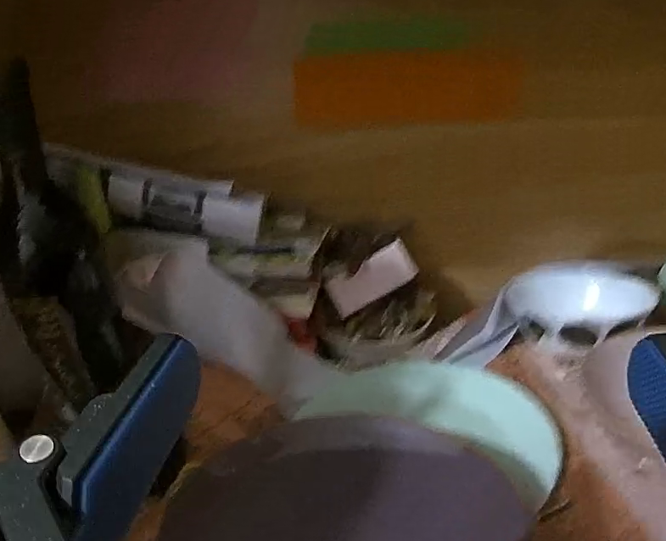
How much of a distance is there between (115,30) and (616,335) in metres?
0.494

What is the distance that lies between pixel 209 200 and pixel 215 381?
0.123 m

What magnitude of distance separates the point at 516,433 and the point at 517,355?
0.106 m

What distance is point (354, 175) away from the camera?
0.454 meters

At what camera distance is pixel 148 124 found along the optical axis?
1.411 ft

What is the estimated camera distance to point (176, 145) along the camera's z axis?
44.0 centimetres

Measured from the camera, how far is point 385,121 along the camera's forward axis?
16.93 inches

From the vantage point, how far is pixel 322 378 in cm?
40.9

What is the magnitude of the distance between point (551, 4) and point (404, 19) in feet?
0.425

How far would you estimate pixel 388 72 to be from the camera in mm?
409

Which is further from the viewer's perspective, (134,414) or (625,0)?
(625,0)

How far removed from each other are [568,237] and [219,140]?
34.8 cm

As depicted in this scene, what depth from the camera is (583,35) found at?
1.256 ft

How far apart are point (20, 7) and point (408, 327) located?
437 millimetres

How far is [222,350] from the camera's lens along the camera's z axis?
35.6 centimetres

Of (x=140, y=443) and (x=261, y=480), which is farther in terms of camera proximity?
(x=261, y=480)

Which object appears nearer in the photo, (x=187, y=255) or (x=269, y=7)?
(x=187, y=255)

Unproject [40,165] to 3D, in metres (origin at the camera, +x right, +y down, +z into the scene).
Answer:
(-0.160, -0.049, 0.246)

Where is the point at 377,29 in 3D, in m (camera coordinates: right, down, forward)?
(0.033, -0.195, 0.390)

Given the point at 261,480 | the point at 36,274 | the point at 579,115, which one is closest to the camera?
the point at 36,274

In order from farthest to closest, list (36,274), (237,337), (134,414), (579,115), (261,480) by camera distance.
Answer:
(579,115) → (237,337) → (261,480) → (36,274) → (134,414)

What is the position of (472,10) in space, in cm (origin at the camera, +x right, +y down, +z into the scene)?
(11.1, -21.3, 37.9)

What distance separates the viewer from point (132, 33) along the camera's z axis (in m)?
0.389
